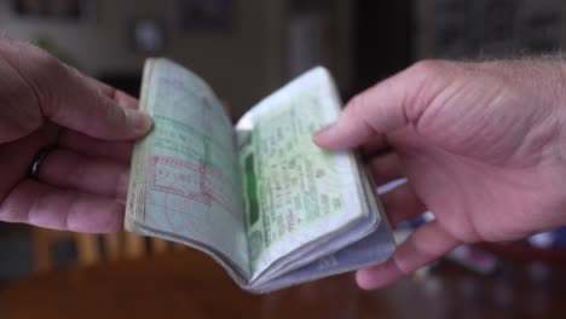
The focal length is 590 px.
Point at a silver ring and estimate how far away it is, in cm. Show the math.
Pixel: (39, 161)
Opposite edges: (29, 177), (51, 144)
Apparent size = √((51 - 29)² + (177 - 144)²) = 40 px
True size ≈ 2.2 cm
Depth = focal length × true size / apparent size = 590 × 2.2 / 40 = 32.5 cm
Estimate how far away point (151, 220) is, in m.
0.273
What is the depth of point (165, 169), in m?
0.300
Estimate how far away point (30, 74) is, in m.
0.285
